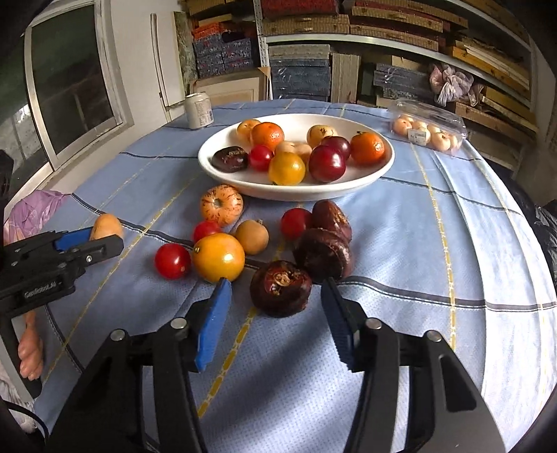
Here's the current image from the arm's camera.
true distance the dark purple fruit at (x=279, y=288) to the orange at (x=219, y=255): 46 mm
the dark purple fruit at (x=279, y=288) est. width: 39 mm
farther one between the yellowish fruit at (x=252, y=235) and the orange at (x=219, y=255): The yellowish fruit
